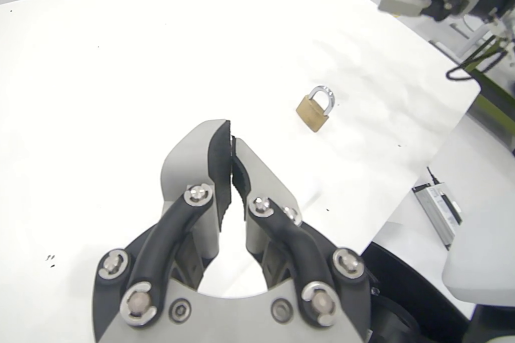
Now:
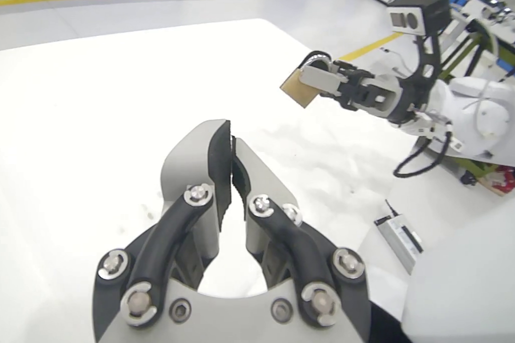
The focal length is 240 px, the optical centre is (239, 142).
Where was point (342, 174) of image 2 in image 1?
[388, 127]
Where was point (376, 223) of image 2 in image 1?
[414, 190]
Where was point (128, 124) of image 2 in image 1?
[168, 66]
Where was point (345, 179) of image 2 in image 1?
[391, 132]
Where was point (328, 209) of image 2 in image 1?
[371, 160]
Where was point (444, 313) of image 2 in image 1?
[493, 267]
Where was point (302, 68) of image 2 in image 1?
moved
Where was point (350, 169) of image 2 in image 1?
[398, 122]
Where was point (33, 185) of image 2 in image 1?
[83, 119]
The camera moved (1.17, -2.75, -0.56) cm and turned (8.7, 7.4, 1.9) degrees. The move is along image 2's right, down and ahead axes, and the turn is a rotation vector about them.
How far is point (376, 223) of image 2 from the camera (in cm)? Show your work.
Same point in image 1: (414, 190)
Lens distortion: too large to triangulate
Estimated depth: about 114.1 cm
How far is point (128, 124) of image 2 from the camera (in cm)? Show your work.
Same point in image 1: (168, 66)
Lens distortion: small
Without the rotation = (168, 66) rotated by (-8.7, -7.4, -1.9) degrees = (134, 105)
Parallax in y = 105 - 124 = -19 px
Pixels from centre = 105 - 142 = -37 px
Depth = (focal length * move down - pixels from centre * move ahead) / parallax = (240 * (-2.75) - (-37) * (-0.56)) / (-19) = (-660 - 20.72) / (-19) = -680.72 / (-19) = 35.8 cm
